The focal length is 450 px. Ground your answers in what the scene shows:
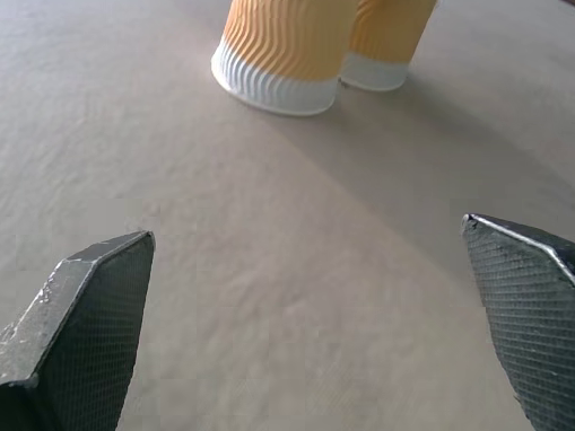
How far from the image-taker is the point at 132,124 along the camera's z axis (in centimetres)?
19.2

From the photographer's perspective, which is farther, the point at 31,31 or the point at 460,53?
the point at 460,53

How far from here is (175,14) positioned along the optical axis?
27.5 centimetres

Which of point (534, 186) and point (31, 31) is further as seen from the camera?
point (534, 186)

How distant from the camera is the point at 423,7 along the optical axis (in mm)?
264

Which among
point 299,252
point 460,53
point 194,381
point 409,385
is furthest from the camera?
point 460,53

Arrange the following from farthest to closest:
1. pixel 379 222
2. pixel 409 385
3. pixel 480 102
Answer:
1. pixel 480 102
2. pixel 379 222
3. pixel 409 385

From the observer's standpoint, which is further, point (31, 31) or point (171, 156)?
point (31, 31)

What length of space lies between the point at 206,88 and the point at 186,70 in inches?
0.67

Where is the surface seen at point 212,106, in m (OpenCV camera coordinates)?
(-0.037, -0.054, 0.221)

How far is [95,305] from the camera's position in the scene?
0.230 feet

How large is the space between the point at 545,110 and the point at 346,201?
0.237 metres

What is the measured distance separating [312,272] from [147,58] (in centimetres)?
14.9

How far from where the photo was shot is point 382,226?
0.644 ft

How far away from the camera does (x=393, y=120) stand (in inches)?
10.50

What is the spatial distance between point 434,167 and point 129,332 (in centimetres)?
19.9

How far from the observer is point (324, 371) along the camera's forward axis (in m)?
0.137

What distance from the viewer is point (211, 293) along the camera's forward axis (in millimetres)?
143

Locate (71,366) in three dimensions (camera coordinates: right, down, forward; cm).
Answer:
(-3.1, 2.2, 6.3)

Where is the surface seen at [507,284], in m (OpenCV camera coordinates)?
(0.042, 0.013, 0.085)

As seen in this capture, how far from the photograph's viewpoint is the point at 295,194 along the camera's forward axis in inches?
7.59

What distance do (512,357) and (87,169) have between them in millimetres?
149
